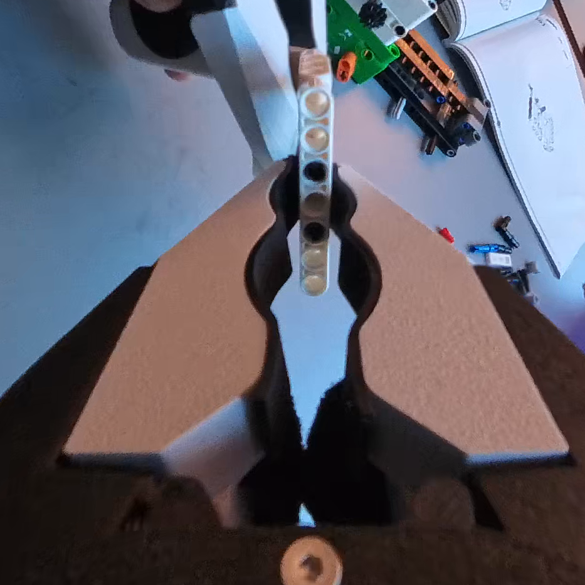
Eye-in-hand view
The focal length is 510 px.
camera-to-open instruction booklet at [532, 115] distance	37.6 cm
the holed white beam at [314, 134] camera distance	11.3 cm
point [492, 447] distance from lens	6.7 cm
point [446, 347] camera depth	7.9 cm
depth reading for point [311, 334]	23.1 cm
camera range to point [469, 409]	7.1 cm
